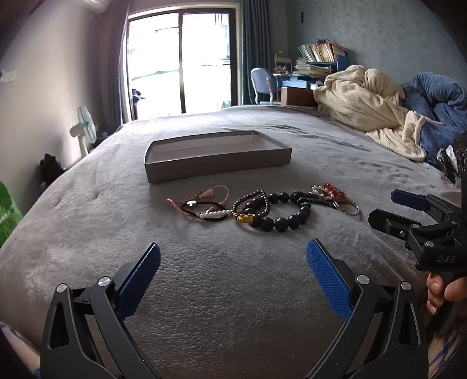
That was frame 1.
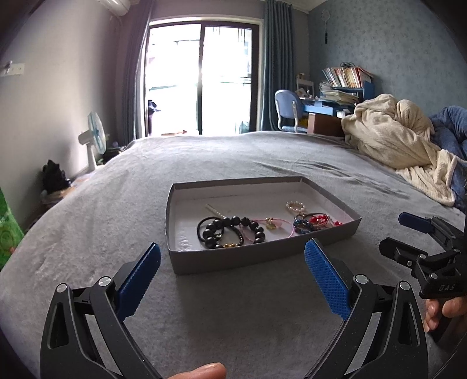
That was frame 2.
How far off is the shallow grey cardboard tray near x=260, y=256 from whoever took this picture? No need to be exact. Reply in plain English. The camera is separated from the shallow grey cardboard tray near x=260, y=256 by 20 centimeters.
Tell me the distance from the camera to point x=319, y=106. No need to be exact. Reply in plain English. As far as I can tell, point x=319, y=106 is 153 centimeters from the camera.
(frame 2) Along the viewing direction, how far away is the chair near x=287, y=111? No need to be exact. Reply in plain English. The z-distance from the camera to the chair near x=287, y=111 is 143 centimeters.
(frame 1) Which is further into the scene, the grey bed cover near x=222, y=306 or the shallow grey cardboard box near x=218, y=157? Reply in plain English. In terms of distance to the camera, between the grey bed cover near x=222, y=306 and the shallow grey cardboard box near x=218, y=157 the larger belongs to the shallow grey cardboard box.
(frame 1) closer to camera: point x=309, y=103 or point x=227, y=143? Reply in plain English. Between point x=309, y=103 and point x=227, y=143, the one more in the foreground is point x=227, y=143.
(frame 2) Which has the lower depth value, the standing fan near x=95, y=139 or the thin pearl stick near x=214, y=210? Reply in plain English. Measured from the camera, the closer of the standing fan near x=95, y=139 and the thin pearl stick near x=214, y=210 is the thin pearl stick.
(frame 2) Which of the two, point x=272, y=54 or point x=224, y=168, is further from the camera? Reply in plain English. Comparing point x=224, y=168 and point x=272, y=54, the more distant object is point x=272, y=54.
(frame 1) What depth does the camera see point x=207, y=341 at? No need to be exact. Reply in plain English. From the lens, point x=207, y=341 is about 9 centimeters away.
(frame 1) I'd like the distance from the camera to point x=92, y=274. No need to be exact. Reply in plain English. Measured from the camera, point x=92, y=274 is 12 centimeters away.
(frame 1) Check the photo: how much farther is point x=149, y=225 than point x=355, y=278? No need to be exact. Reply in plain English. From the camera, point x=149, y=225 is more distant than point x=355, y=278 by 13 centimeters.
